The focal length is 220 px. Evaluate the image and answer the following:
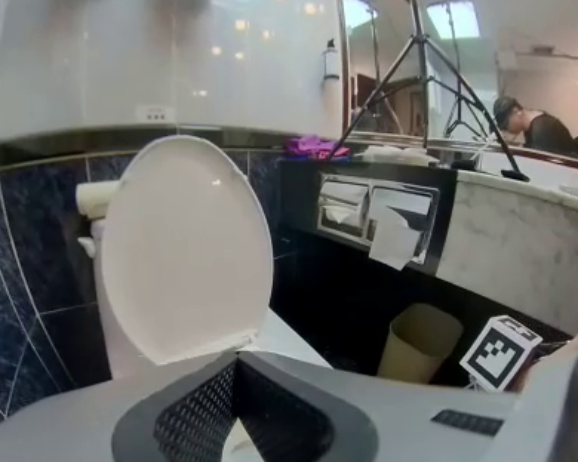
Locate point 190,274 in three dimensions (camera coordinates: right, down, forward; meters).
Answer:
(-0.189, 0.086, 0.399)

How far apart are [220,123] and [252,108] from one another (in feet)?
0.414

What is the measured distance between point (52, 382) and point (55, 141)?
635 mm

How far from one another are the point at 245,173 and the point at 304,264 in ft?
1.628

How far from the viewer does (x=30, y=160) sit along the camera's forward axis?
28.4 centimetres

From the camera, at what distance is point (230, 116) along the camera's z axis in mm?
610

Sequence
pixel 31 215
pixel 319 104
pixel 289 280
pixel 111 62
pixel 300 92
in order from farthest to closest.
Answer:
pixel 289 280 → pixel 319 104 → pixel 300 92 → pixel 111 62 → pixel 31 215

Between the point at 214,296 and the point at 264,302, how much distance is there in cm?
13.0

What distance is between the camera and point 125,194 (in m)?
0.311

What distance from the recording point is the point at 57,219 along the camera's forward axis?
0.357 m

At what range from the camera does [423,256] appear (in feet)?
1.590

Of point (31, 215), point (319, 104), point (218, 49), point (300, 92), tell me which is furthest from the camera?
point (319, 104)

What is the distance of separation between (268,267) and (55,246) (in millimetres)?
546

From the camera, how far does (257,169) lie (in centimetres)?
71.9

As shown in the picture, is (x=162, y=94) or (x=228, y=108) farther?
(x=228, y=108)

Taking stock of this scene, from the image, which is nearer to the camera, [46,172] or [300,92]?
[46,172]

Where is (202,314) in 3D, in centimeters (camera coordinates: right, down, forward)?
(-17.2, 17.3, 41.4)

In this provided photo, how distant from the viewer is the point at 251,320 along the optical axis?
0.488m

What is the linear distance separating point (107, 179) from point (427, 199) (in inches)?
28.81

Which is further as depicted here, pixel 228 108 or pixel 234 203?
pixel 228 108

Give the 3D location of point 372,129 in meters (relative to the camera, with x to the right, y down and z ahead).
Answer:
(0.389, -0.451, 0.977)

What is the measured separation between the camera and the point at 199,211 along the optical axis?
0.411m

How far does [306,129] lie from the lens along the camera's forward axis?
0.817 meters
